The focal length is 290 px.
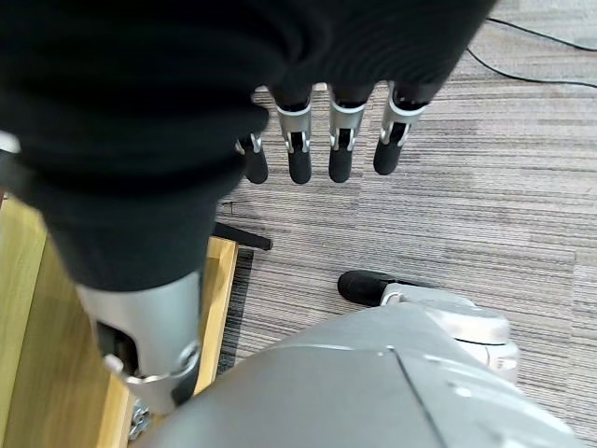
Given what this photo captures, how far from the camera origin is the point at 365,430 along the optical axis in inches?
2.46

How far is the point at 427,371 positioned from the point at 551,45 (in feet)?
2.46

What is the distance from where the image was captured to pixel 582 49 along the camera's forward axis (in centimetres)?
51.8

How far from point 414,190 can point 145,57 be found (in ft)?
2.00

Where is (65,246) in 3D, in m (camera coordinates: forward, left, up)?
(0.049, 0.036, -0.001)

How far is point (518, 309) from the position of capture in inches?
19.46

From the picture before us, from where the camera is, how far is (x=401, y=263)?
0.56 m

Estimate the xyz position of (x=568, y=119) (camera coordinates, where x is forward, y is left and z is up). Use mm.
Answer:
(512, -500, 210)

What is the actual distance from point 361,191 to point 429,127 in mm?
180

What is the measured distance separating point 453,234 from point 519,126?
0.23 m

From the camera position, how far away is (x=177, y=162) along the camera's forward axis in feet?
0.16

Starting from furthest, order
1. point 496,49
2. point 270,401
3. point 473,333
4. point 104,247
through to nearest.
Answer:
point 496,49 > point 473,333 > point 270,401 > point 104,247

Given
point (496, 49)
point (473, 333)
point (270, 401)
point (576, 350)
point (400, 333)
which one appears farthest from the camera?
point (496, 49)

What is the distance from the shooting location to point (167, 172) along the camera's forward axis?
0.155ft

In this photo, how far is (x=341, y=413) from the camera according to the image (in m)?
0.07

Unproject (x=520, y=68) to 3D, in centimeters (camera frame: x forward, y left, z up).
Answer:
(54.8, -44.4, 31.8)

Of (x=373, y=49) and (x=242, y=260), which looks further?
(x=242, y=260)

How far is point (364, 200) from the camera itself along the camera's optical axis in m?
0.61

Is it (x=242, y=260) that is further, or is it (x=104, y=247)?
(x=242, y=260)

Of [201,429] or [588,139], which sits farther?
[588,139]

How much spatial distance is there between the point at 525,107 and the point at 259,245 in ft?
1.83

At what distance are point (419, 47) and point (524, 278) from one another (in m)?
0.59

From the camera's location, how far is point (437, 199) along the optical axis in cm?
56.2
